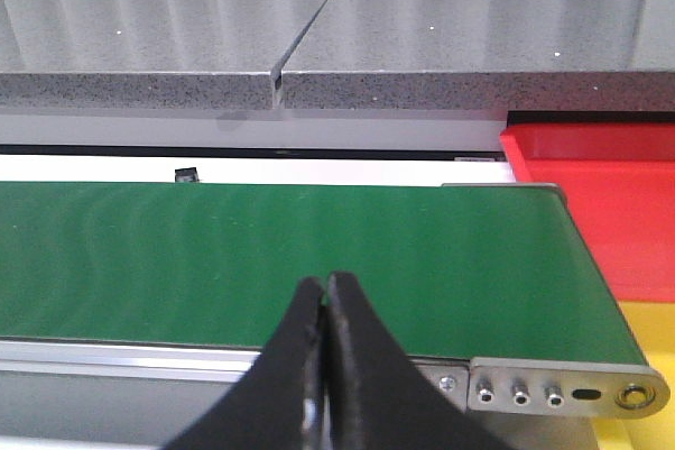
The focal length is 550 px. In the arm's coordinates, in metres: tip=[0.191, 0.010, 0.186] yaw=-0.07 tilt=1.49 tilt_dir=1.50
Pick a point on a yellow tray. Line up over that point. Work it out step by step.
Yellow tray: pixel (657, 323)
Spot straight below the gripper: below the picture
Offset right in the picture: about 0.177 m
Offset up in the picture: about 0.163 m
Picture right, in the arm's axes = (cos(yaw), sin(yaw)) = (cos(-0.07), sin(-0.07)) = (0.998, -0.070)
Picture up, in the arm's axes = (-sin(yaw), cos(yaw)) = (0.070, 0.998)
Move = offset right * picture right + offset up * picture up = 0.177 * (0.998, -0.070) + 0.163 * (0.070, 0.998) = (0.188, 0.150) m
New position = tip + move = (0.191, 0.010) + (0.188, 0.150) = (0.379, 0.160) m
Distance to move = sqrt(0.188^2 + 0.150^2) = 0.241 m
Lined up before moving (within 0.02 m)? 0.241 >= 0.02, so no
